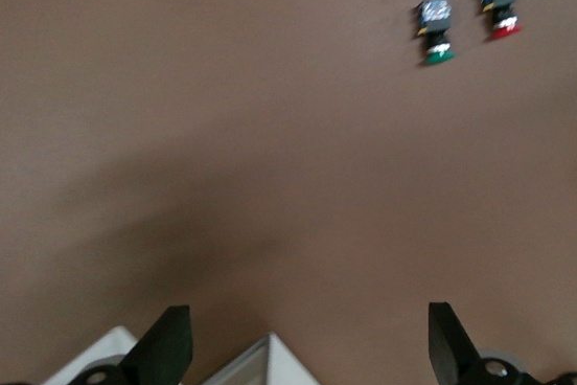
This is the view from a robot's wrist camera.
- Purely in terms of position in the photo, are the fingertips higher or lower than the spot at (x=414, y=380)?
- higher
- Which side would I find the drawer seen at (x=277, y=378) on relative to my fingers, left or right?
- left
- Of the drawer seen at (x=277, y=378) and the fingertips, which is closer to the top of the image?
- the fingertips
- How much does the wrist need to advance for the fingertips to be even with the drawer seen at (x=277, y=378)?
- about 12.2 inches
